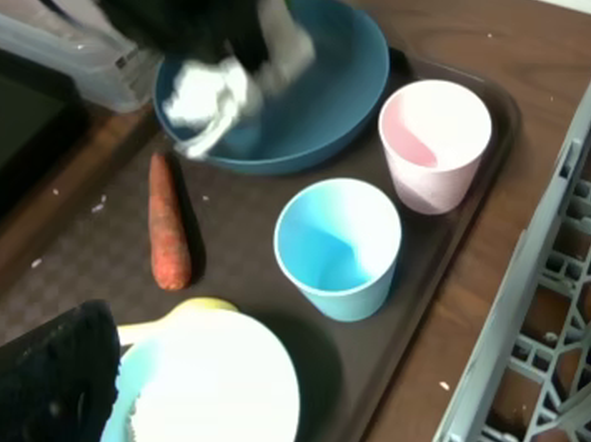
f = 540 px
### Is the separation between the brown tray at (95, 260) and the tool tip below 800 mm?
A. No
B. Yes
B

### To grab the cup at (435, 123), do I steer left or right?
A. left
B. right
B

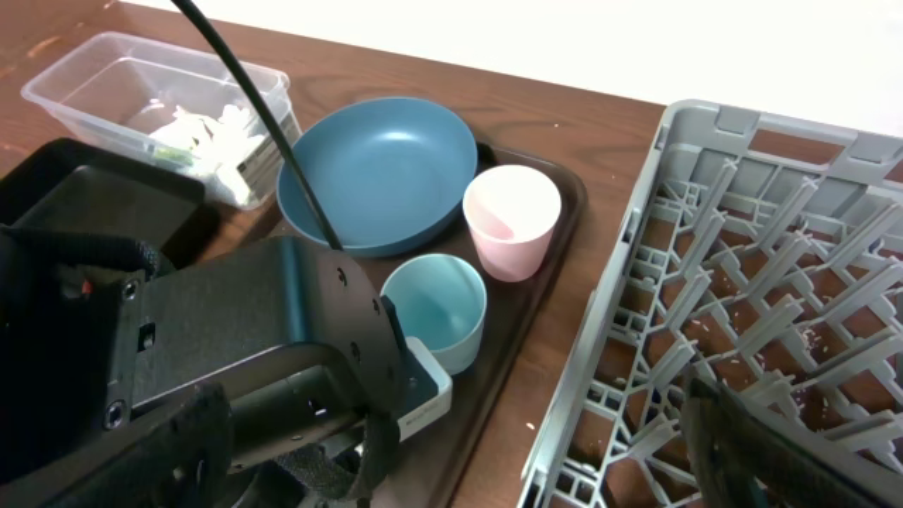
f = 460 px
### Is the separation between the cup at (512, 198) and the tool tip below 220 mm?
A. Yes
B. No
B

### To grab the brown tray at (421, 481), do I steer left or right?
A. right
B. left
B

